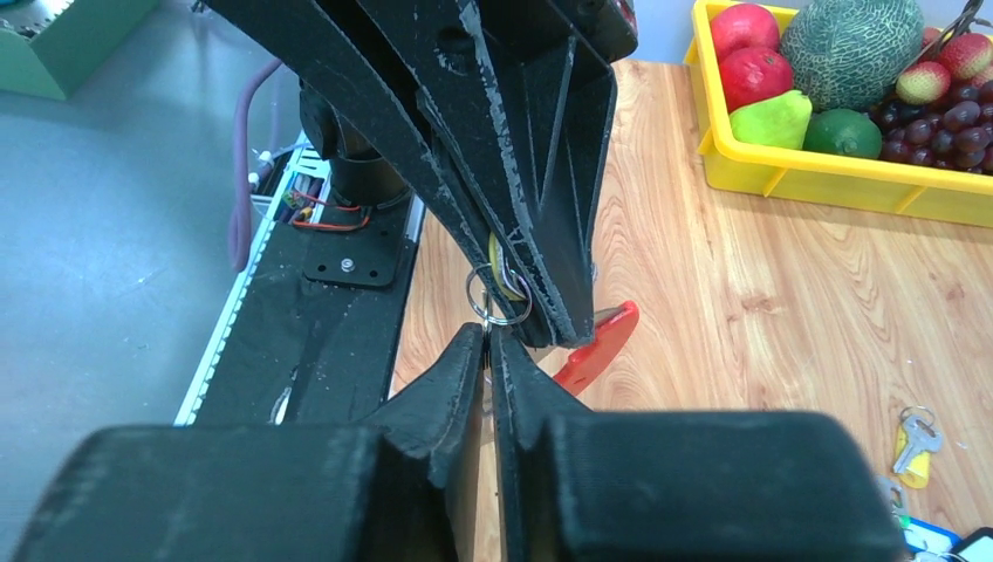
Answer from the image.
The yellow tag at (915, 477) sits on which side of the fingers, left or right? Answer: right
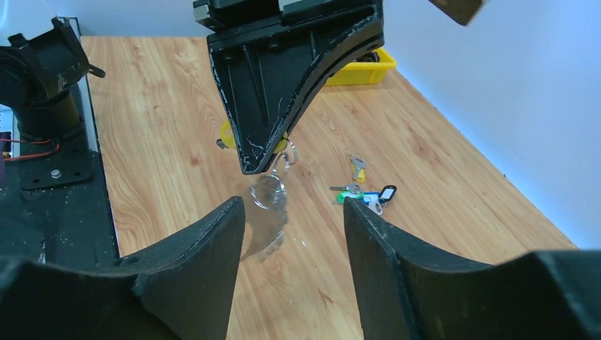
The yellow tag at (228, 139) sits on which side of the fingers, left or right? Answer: left
